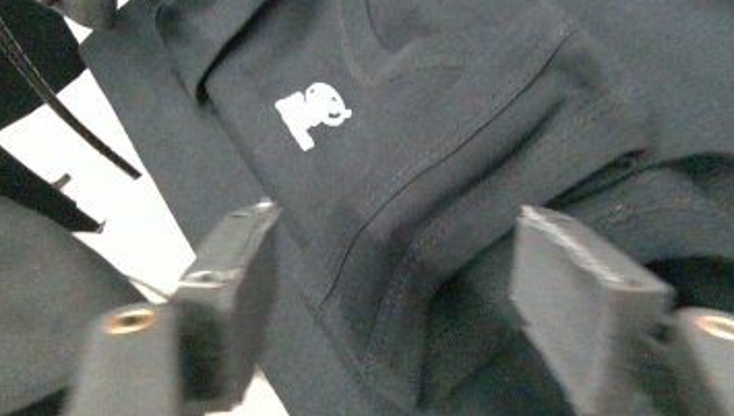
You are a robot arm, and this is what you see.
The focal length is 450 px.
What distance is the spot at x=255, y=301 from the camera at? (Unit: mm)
It's roughly 82 mm from the lens.
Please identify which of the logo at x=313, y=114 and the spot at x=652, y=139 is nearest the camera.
The spot at x=652, y=139 is in front.
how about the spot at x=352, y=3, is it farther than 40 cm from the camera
no
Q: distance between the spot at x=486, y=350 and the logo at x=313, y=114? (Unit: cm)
It comes to 10.4 cm.
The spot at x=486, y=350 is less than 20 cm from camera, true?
yes
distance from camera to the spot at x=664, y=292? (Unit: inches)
About 2.6 in from the camera.
